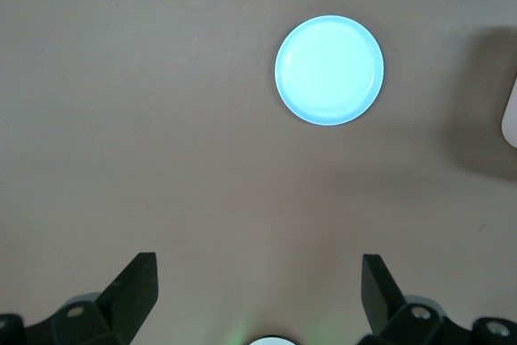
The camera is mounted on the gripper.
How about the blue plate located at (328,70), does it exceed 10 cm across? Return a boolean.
true

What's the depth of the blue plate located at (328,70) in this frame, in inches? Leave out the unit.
23.9

